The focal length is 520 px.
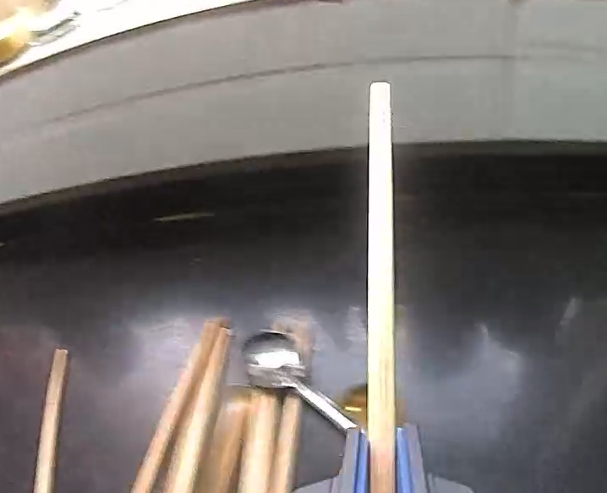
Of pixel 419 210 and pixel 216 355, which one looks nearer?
pixel 216 355

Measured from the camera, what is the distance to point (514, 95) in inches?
13.74

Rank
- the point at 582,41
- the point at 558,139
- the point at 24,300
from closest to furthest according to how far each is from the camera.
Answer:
the point at 582,41, the point at 558,139, the point at 24,300

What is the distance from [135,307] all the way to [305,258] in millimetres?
139

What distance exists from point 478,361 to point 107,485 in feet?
0.828

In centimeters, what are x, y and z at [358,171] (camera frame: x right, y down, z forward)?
(4.2, -5.9, 40.2)

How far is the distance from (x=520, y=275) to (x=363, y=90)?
0.569 feet

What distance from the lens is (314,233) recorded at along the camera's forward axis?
0.403m

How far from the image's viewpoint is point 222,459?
288 millimetres

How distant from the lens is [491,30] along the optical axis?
1.035 ft

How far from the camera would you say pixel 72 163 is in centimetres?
43.9

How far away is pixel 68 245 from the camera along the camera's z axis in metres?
0.464

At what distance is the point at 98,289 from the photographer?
415 mm

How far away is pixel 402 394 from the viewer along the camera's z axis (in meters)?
0.298

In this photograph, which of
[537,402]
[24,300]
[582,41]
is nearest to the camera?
[537,402]

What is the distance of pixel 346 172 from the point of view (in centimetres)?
40.5

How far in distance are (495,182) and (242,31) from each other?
0.735 ft

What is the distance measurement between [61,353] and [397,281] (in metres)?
0.267

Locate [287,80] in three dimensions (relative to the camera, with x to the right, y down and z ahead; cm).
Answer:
(-1.5, -12.1, 36.7)

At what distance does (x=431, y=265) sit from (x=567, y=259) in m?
0.101

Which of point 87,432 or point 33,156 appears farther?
point 33,156

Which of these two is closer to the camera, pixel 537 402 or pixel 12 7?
pixel 537 402

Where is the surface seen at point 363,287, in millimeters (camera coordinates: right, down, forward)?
(41, 28, 359)
